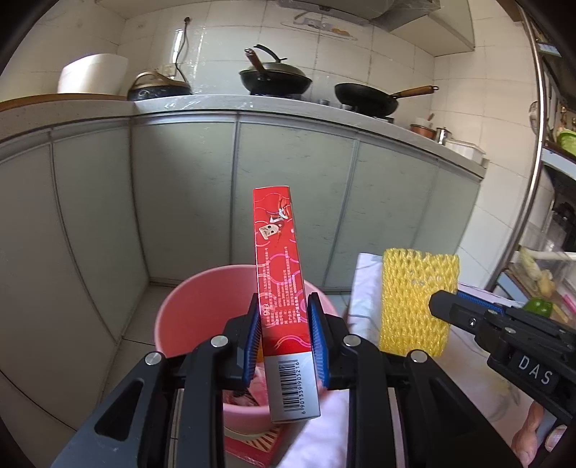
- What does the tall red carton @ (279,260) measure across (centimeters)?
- 2.3 cm wide.
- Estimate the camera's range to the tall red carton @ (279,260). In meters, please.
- 0.116 m from the camera.
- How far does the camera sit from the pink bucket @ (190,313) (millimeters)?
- 286 mm from the camera.
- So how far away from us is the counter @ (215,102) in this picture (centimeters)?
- Estimated at 54.3 cm.
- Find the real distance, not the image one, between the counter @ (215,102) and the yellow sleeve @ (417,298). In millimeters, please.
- About 689 mm, straight-line.
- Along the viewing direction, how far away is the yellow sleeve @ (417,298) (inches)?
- Approximately 5.1 in.
